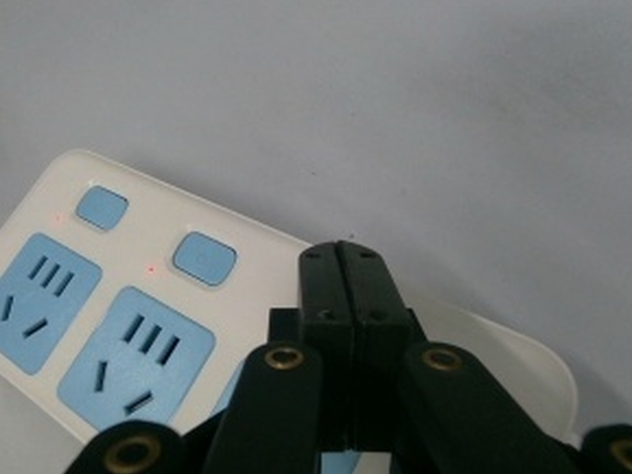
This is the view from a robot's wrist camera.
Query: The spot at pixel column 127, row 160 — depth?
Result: That's 0.189 m.
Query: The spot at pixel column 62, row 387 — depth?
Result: That's 0.119 m.
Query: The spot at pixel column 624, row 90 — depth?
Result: That's 0.152 m.
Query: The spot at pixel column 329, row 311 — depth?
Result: That's 0.078 m.
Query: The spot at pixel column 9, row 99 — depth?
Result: That's 0.226 m.
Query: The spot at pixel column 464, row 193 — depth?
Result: That's 0.150 m.
